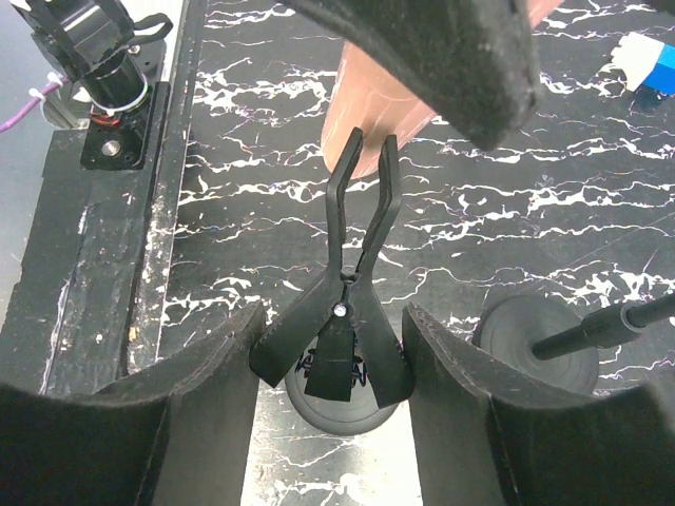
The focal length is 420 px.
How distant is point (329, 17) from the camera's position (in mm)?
65

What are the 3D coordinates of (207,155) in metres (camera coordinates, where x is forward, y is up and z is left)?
(0.464, 0.115, 0.147)

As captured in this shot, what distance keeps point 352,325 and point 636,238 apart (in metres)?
0.426

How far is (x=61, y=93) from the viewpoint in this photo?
0.501 m

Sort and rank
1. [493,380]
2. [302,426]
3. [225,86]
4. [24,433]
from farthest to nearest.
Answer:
[225,86]
[302,426]
[493,380]
[24,433]

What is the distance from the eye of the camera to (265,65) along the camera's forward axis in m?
0.511

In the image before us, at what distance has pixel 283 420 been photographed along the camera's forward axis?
104 millimetres

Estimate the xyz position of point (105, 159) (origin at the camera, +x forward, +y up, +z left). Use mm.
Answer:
(460, 109, 260)

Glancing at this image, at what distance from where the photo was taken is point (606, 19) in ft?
1.742

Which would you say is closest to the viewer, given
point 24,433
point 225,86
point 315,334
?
point 24,433

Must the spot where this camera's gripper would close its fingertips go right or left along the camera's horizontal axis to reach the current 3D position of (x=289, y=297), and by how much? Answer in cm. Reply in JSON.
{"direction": "left", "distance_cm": 4.6}

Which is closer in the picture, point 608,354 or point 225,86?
point 608,354

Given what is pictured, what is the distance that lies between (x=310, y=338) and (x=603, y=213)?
0.428 metres

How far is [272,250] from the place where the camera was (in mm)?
421

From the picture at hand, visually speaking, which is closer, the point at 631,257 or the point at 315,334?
the point at 315,334

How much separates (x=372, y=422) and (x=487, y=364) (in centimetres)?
29.1

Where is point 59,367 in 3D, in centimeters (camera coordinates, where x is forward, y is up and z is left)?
(38.3, -10.3, 26.1)

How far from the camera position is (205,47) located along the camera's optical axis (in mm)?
524

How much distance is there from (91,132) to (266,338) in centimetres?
48.4

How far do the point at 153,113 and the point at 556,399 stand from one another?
1.780ft

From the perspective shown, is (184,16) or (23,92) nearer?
(23,92)

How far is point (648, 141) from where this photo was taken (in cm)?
46.1

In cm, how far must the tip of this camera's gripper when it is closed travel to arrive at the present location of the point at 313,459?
25.3

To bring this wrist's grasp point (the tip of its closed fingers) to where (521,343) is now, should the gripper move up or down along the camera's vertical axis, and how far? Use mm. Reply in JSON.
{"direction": "down", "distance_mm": 57}

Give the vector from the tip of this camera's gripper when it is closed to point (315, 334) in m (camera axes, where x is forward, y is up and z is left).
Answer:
(-0.028, -0.003, 0.005)

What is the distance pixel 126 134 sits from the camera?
47.1 centimetres
